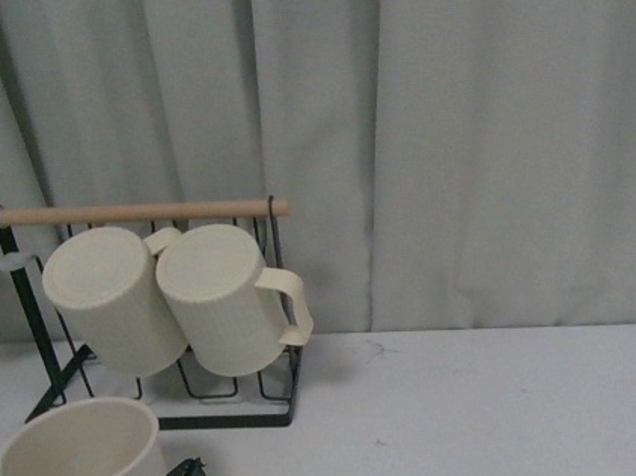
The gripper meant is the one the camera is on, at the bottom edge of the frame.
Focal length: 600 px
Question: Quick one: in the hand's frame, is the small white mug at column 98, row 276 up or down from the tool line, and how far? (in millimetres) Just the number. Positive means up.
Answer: -107

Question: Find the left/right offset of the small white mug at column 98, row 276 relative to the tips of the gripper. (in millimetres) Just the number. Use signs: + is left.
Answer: 201

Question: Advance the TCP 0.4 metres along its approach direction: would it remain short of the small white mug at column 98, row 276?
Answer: no

